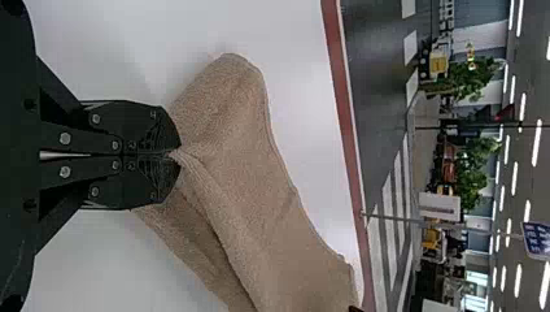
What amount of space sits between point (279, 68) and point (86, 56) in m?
0.246

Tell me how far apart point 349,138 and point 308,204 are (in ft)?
9.043

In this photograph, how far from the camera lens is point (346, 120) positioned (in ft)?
9.887

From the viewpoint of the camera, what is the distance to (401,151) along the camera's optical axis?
564.3 cm

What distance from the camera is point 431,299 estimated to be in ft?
24.686

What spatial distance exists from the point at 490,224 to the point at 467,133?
3.193 m

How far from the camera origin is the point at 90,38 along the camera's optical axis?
190 millimetres

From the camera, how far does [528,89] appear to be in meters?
7.606

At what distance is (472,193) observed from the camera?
359.35 inches

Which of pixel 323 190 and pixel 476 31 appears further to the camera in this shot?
pixel 476 31

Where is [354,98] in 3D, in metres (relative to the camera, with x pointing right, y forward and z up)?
(0.917, 3.236, 0.653)

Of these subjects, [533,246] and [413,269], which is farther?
[413,269]

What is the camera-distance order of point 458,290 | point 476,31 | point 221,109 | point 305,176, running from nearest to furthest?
point 221,109 → point 305,176 → point 458,290 → point 476,31

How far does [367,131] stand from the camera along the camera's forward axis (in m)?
3.696

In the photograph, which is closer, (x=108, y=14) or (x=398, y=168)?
(x=108, y=14)

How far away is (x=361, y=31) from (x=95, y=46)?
371.4cm

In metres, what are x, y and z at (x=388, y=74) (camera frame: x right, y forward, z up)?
(1.881, 4.649, 1.328)

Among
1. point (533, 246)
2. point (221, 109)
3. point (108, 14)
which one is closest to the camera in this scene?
point (108, 14)

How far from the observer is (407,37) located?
6.223m

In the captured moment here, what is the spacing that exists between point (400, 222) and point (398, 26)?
3.843m

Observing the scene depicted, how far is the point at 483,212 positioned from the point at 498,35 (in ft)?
19.827

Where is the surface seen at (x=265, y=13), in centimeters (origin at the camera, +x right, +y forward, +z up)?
(-1.3, 35.5, 17.9)

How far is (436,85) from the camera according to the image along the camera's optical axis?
7682 mm
